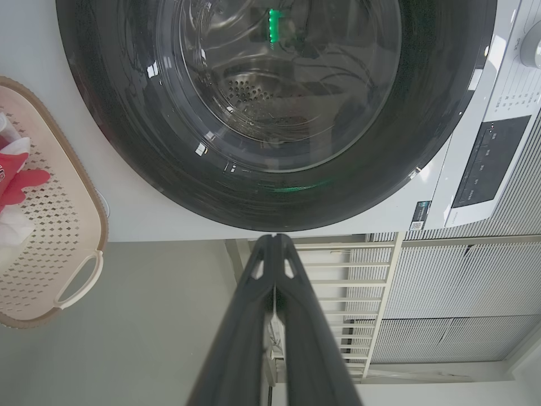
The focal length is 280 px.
Question: What distance is there between the basket at 81,185 and point 491,20? Reply in plain English.
Answer: Looks like 57.4cm.

Question: Range to the white washing machine at 149,220? Reply in plain English.
Answer: 51.1cm from the camera.

